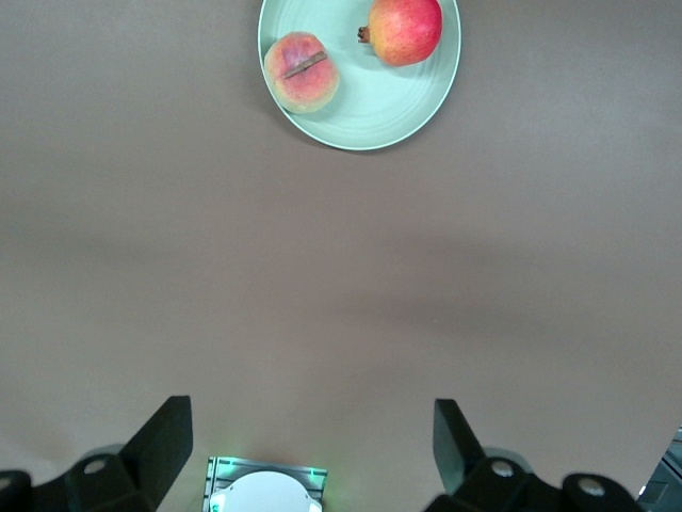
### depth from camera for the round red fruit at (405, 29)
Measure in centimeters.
About 40.7 centimetres

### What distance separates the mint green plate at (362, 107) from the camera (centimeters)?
About 49.4 centimetres

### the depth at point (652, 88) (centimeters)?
About 50.4 centimetres

